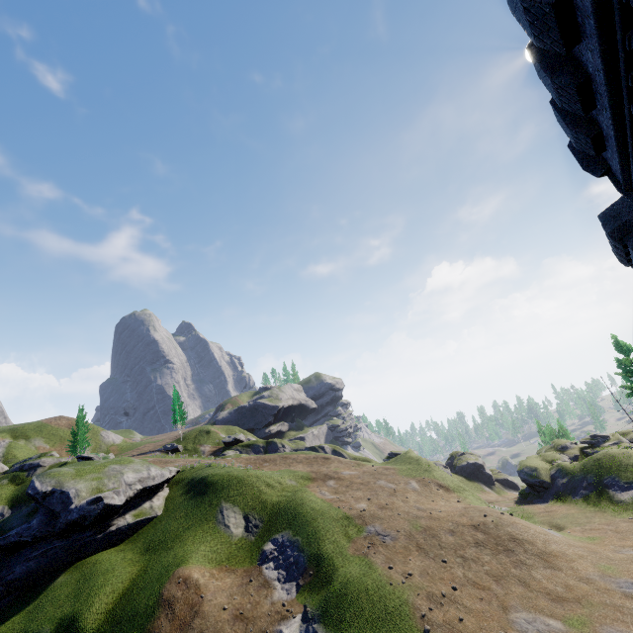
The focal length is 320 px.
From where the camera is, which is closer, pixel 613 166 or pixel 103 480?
pixel 613 166

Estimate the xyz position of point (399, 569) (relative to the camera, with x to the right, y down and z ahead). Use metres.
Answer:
(4.71, 14.42, 18.06)

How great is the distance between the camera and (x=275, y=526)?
25.7m

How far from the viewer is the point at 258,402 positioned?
7431 cm

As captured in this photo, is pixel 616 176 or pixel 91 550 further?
pixel 91 550

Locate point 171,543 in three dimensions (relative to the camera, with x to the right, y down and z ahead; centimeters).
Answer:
(-1152, 1804, 2516)

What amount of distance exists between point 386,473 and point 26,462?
44781mm

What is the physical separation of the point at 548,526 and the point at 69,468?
1623 inches

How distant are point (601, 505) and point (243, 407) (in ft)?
207

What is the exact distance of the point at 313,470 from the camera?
117 feet

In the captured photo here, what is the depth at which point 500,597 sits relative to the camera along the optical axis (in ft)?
49.8

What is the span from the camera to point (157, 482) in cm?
3150

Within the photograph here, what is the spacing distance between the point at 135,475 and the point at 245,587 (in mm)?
16286

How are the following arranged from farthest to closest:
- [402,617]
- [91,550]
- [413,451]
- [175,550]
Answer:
[413,451], [91,550], [175,550], [402,617]

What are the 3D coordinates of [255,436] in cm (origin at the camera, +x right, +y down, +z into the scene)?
(-1277, 2523, 6644)

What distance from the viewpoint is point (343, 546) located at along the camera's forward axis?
2117cm

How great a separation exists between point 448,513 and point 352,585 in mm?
8869

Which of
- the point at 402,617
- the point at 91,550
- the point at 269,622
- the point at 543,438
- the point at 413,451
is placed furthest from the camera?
the point at 543,438

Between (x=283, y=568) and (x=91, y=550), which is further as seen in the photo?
(x=91, y=550)

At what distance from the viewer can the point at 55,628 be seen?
64.2 feet

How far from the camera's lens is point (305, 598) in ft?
61.0

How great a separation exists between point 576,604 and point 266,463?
33.3m

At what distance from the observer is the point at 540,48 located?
7.48m
